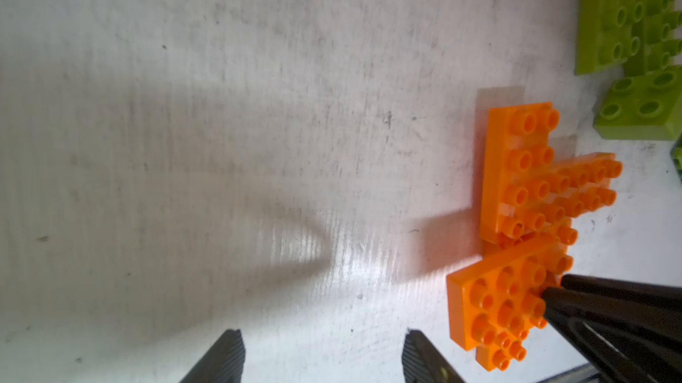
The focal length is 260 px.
Which ways, and how much each, should the gripper shift so its fingertips land on the green brick seen at (627, 116)? Answer in a sentence. Reaching the green brick seen at (627, 116) means the fingers travel 18.3 centimeters to the right, 6.0 centimeters up and 9.6 centimeters forward.
In the direction the gripper is pointing, how far off is the orange lego brick seen at (497, 306)? Answer in a sentence. Ignoring sideways offset, the orange lego brick seen at (497, 306) is ahead of the fingertips along the approach axis by 2.8 centimeters.
Relative to the TCP, is the orange lego brick seen at (497, 306) off to the right? yes
